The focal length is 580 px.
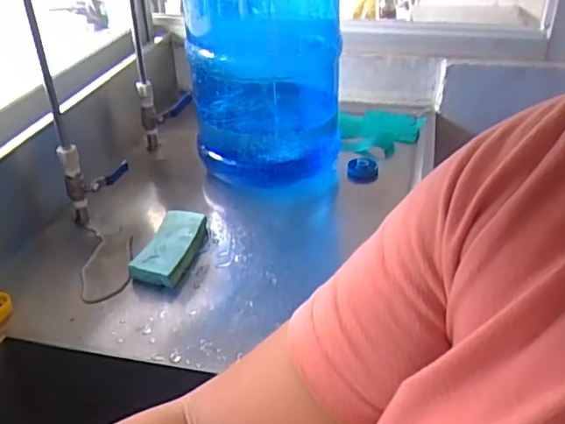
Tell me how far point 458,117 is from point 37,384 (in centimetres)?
93.9

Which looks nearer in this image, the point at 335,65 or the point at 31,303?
the point at 31,303

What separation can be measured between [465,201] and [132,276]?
2.134ft

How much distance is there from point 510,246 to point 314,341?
11.1 cm

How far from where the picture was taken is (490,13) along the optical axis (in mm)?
1853

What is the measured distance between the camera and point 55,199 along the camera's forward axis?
0.916m

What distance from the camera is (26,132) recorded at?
2.916 feet

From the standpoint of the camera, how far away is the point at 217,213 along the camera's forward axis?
38.23 inches

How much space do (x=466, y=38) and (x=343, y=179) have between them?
42.8 cm

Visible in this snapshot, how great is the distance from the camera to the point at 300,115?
0.981 meters

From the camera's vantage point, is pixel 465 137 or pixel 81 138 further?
pixel 465 137

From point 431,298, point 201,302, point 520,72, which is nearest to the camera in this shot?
point 431,298

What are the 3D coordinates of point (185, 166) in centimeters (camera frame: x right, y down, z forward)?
(-18.8, -8.7, 112.3)

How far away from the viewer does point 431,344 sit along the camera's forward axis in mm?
251

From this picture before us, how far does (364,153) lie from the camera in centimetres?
109.0

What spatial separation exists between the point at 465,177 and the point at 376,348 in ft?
0.281

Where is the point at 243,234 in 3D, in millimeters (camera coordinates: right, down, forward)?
(-60, 35, 909)

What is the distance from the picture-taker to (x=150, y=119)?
1.134 metres

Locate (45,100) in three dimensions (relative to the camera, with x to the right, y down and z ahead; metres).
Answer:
(-0.372, -0.175, 0.910)

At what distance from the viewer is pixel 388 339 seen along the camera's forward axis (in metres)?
0.258

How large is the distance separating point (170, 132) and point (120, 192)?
0.187 metres

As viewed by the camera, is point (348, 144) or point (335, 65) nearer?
point (335, 65)

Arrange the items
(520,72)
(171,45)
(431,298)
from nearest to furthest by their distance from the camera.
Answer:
(431,298) < (520,72) < (171,45)
